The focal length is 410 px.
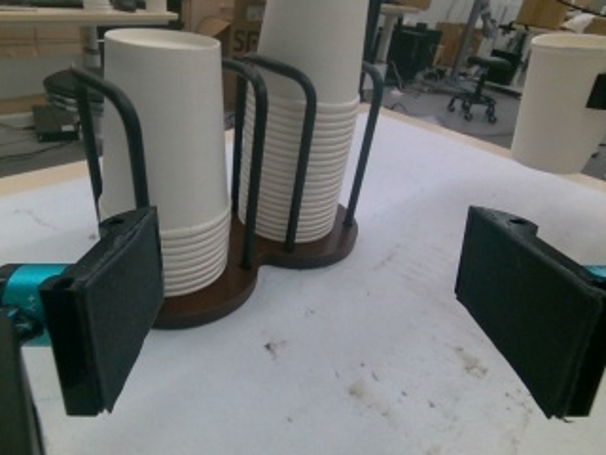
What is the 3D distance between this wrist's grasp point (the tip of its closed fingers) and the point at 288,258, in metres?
0.171

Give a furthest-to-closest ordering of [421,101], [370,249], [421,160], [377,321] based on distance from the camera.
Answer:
[421,101] → [421,160] → [370,249] → [377,321]

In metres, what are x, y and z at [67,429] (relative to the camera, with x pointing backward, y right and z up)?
(-0.170, -0.102, -0.087)

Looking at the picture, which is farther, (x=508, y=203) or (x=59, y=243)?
(x=508, y=203)

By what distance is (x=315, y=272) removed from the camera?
11.49 inches

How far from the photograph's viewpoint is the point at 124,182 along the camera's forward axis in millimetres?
195

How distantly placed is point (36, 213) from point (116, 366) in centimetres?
28.3

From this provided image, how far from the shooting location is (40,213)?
299 millimetres

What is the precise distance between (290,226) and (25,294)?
203 millimetres

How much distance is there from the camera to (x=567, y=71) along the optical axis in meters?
0.299

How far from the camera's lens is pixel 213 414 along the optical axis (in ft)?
0.617

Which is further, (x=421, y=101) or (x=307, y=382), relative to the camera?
(x=421, y=101)

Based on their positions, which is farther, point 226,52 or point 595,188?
point 226,52

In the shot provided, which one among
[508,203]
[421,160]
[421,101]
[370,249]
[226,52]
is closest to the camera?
[370,249]

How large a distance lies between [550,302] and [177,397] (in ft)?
0.558

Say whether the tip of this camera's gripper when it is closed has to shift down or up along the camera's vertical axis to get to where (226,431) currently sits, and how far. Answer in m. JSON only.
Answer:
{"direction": "down", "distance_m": 0.084}

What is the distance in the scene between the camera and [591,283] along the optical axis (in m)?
0.070

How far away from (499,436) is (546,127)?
230 mm

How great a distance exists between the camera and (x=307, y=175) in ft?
0.877

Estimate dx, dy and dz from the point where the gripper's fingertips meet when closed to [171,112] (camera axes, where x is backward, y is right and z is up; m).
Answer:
(-0.068, -0.061, 0.059)

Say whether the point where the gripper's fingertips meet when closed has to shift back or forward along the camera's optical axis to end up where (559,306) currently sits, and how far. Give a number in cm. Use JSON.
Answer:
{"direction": "back", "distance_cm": 4.1}

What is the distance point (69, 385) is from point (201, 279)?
168mm

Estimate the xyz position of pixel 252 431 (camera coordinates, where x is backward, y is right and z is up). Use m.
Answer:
(-0.185, -0.023, -0.092)

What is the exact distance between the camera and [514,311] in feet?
0.281

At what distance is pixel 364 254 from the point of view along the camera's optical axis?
1.051ft

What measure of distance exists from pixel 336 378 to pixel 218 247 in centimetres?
9.6

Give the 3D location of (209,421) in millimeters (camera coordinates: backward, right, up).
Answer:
(-185, -43, -89)
